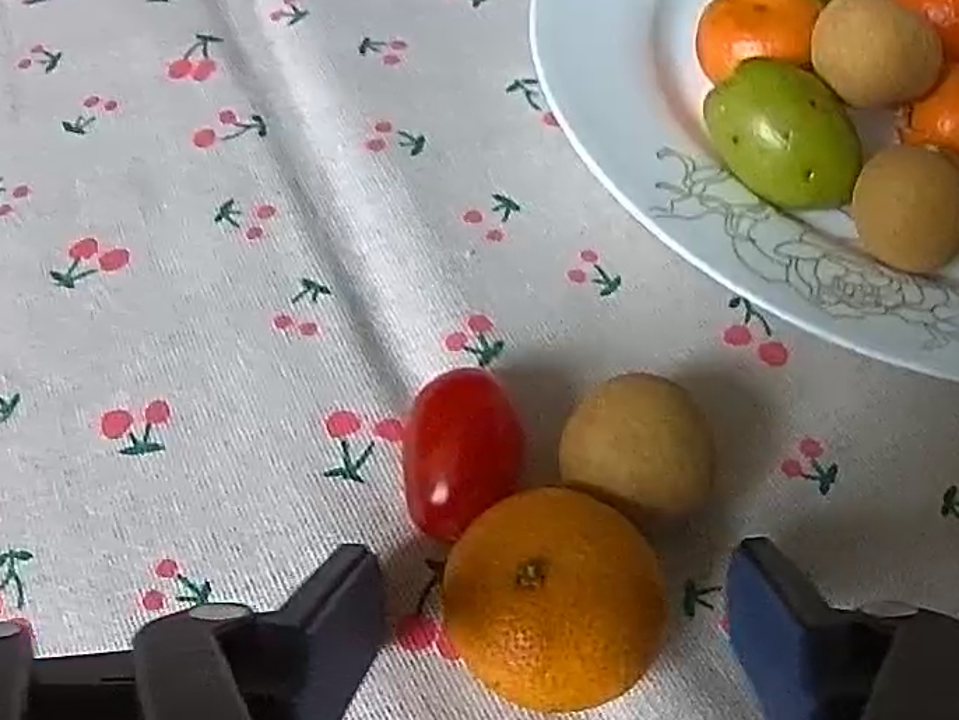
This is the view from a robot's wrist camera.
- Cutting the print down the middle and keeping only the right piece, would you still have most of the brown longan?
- yes
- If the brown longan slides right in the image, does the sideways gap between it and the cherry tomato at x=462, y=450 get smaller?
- no
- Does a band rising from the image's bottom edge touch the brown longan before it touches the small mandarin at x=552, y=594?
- no
